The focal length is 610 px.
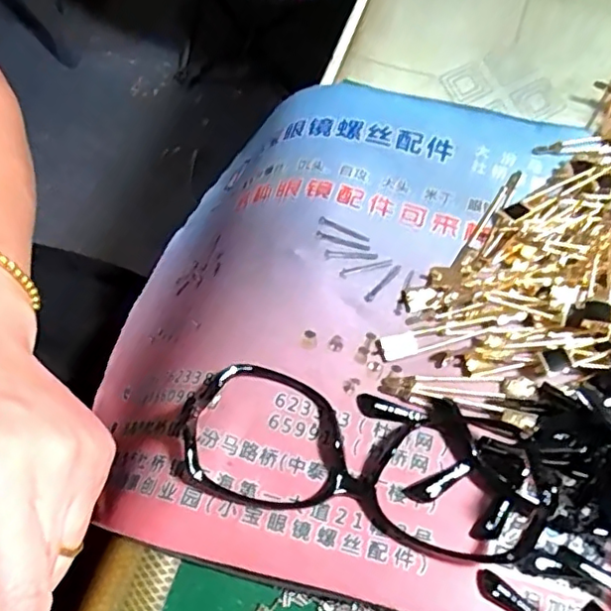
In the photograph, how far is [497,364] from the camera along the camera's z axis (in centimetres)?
27.4

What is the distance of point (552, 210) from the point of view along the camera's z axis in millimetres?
300

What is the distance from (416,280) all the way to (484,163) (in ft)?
0.251

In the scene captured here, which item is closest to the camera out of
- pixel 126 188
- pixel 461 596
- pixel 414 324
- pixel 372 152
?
pixel 461 596

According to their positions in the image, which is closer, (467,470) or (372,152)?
(467,470)

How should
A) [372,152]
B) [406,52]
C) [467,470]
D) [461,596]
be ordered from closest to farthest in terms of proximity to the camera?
[461,596] < [467,470] < [372,152] < [406,52]

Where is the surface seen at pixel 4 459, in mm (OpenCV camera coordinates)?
(-89, 45, 176)

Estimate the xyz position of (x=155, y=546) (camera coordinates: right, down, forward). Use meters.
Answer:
(-0.060, 0.096, 0.238)

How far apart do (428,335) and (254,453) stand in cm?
9.5

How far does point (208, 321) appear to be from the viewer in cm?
28.8

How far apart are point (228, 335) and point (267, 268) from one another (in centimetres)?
3.7

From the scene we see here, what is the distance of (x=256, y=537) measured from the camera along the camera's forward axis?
9.45 inches

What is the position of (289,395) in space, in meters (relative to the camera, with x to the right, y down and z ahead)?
(-0.007, 0.039, 0.267)

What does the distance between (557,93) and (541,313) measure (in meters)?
0.141

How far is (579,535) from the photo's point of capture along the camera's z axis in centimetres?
24.7

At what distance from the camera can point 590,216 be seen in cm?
29.7

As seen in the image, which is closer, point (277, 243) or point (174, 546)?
point (174, 546)

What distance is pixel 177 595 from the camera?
9.31 inches

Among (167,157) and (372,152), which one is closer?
(372,152)

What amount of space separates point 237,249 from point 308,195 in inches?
1.74

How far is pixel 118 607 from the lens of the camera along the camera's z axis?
23.4 centimetres

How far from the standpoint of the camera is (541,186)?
0.310 metres

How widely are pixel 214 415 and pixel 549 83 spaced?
256 millimetres
